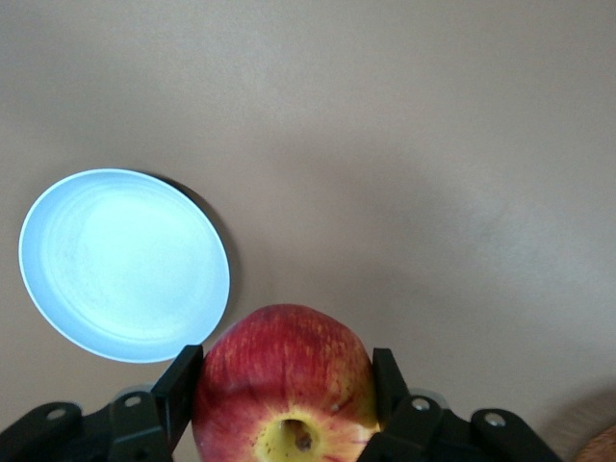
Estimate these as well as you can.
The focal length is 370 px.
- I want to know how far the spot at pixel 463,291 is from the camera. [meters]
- About 0.387 m.
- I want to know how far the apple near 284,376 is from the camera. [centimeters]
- 11.8 cm from the camera.
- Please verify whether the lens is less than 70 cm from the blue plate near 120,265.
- yes
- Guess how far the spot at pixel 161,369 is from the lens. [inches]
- Roughly 16.5 in from the viewpoint.
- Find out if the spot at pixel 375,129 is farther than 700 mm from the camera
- no
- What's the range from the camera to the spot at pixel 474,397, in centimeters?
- Roughly 42.7 cm.
